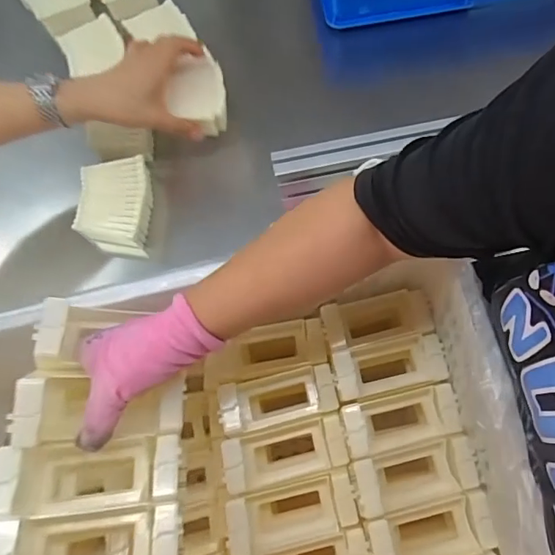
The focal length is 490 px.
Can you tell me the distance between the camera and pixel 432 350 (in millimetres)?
525

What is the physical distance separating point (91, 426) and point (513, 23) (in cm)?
80.7

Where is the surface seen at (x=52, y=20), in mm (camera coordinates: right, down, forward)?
(-330, -384, 768)

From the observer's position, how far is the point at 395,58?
30.61 inches

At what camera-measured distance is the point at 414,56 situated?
77.5 centimetres

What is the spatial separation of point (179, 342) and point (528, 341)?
24.7cm

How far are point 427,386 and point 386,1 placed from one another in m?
0.55

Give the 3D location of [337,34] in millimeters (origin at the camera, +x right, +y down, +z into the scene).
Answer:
(97, -385, 757)

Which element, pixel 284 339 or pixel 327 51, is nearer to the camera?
pixel 284 339

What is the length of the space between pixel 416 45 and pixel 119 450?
2.324 feet

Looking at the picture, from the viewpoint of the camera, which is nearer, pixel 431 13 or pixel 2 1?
pixel 431 13

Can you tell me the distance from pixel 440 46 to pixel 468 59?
2.08 inches

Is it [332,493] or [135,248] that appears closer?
[332,493]

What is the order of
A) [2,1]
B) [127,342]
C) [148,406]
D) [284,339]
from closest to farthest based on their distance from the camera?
[127,342] → [148,406] → [284,339] → [2,1]

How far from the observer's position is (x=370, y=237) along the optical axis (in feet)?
1.17

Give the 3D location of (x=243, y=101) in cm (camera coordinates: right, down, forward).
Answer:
(-5.3, -30.0, 84.0)

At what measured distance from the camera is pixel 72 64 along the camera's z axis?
750 millimetres

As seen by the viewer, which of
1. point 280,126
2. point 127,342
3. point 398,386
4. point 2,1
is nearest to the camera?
point 127,342

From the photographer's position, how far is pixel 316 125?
2.850ft

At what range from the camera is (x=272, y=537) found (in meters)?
0.51

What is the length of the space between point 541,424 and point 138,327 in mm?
293

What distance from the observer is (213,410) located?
61.1 centimetres

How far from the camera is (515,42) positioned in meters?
0.75
